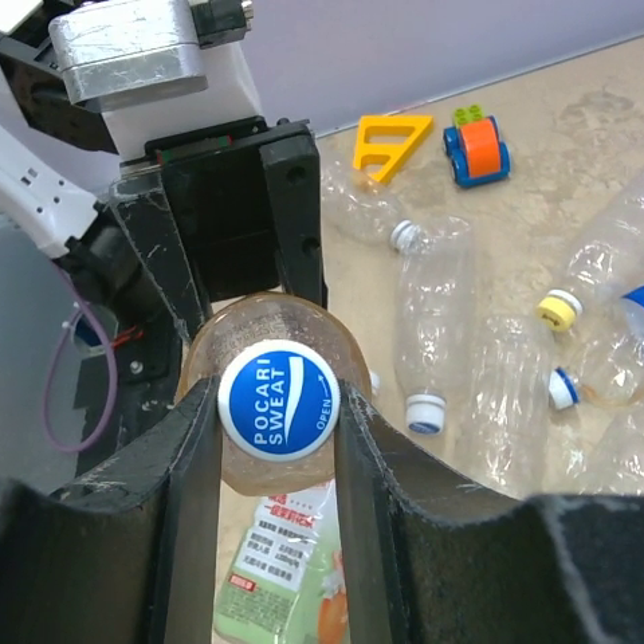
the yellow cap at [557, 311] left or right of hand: right
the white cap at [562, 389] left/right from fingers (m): right: 0.217
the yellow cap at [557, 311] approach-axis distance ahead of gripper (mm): 202
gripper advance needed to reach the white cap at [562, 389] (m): 0.144
